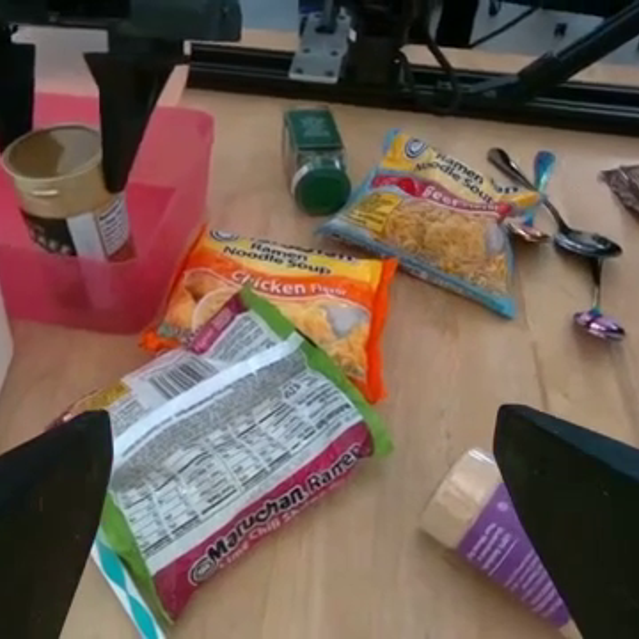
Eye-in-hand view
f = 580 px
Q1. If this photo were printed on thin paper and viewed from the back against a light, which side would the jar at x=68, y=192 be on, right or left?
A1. Right.

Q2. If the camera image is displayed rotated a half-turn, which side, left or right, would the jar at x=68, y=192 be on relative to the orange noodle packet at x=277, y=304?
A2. Right.

